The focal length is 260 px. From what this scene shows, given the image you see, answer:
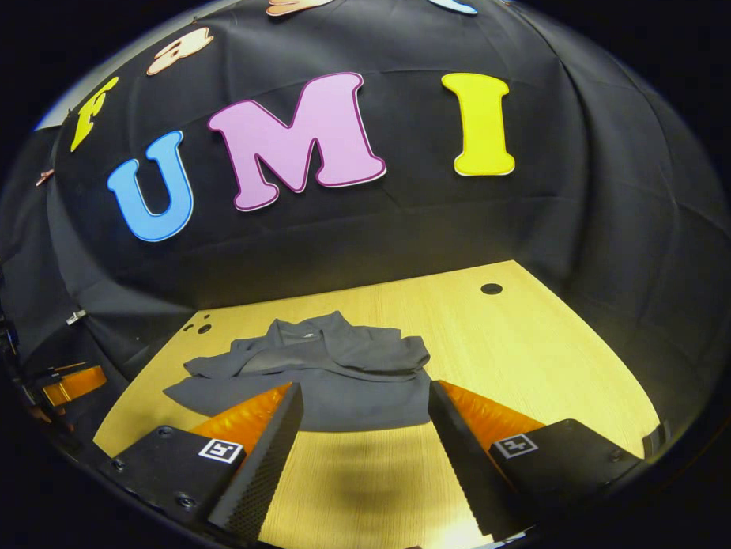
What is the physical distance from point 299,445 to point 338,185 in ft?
1.824

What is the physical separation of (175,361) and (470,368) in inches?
28.98

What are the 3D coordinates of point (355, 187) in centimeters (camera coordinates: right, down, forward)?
(-2.1, -21.8, 53.0)

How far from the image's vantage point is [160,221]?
1.675 feet

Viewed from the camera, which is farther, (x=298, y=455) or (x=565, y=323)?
(x=565, y=323)

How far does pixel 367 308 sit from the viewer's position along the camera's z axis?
62.9 cm

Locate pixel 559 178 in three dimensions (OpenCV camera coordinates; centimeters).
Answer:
(53.6, -30.3, 50.0)

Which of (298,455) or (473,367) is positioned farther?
(473,367)

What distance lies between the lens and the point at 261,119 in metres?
0.410

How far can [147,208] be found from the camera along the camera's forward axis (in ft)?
1.570

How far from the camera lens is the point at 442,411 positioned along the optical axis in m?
0.112

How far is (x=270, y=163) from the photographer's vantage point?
47.5 cm

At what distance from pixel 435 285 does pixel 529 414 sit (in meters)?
0.461

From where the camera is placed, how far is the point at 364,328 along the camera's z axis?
20.91 inches

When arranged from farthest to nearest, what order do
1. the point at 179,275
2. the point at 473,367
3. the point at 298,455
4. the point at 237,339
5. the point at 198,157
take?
the point at 179,275
the point at 237,339
the point at 198,157
the point at 473,367
the point at 298,455

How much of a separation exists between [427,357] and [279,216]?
0.469m

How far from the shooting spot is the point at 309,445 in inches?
10.91

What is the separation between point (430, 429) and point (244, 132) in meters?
0.696

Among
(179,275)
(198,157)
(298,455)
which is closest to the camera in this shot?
(298,455)

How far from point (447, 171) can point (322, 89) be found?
1.119 feet

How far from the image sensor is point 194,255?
0.612 metres

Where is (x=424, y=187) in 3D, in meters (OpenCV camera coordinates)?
(0.136, -0.224, 0.541)

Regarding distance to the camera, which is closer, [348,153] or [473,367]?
[473,367]
